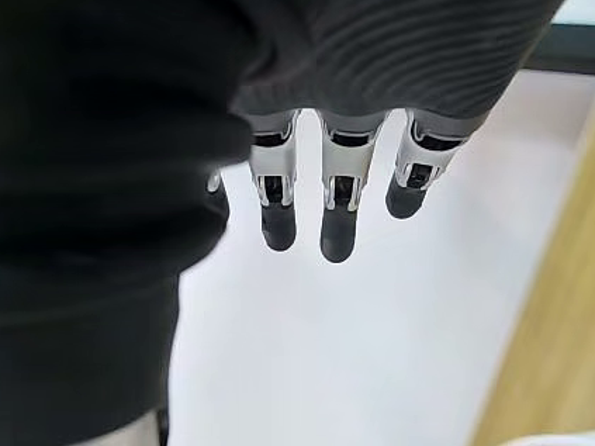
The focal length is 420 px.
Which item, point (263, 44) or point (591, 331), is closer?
point (263, 44)

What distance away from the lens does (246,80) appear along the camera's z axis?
6.2cm

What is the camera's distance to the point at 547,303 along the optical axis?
0.744 ft

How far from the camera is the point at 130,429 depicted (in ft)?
0.169

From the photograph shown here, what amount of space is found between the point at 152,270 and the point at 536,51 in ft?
0.974

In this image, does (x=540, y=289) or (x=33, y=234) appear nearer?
(x=33, y=234)

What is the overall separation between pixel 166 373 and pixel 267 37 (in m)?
0.046

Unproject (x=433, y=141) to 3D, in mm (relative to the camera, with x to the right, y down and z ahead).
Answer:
(37, -22, 119)

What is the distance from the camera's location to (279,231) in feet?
0.552

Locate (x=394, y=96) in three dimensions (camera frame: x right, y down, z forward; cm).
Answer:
(1.7, -2.3, 7.8)

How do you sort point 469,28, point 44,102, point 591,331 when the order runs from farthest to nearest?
point 591,331, point 469,28, point 44,102

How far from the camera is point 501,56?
0.070m

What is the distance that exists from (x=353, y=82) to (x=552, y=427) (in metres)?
0.234

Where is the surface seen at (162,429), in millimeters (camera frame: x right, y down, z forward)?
(-19, 29, 58)

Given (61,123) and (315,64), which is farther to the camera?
(315,64)

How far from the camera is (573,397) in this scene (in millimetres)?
214

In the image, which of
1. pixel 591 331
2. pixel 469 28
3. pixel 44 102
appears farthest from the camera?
pixel 591 331

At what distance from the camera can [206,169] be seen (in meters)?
0.053

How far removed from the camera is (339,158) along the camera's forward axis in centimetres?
13.2

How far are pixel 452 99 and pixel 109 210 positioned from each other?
0.212ft

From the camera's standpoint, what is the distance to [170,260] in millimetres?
51
